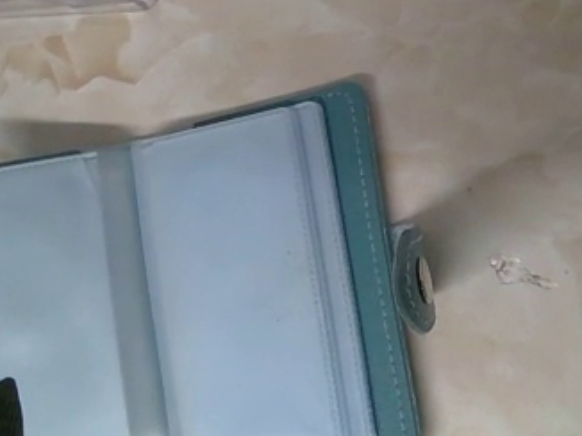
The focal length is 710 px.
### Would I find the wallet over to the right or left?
Left.

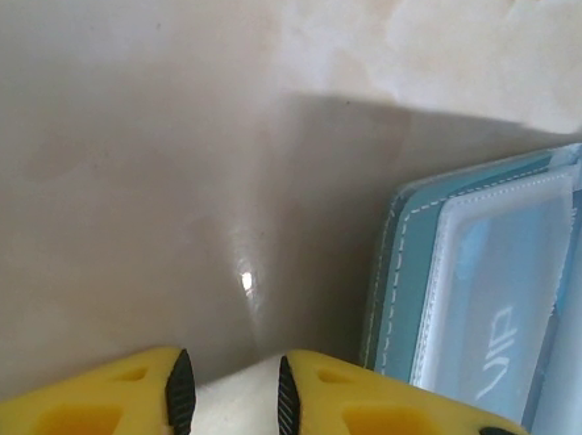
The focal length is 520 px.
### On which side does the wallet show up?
Right.

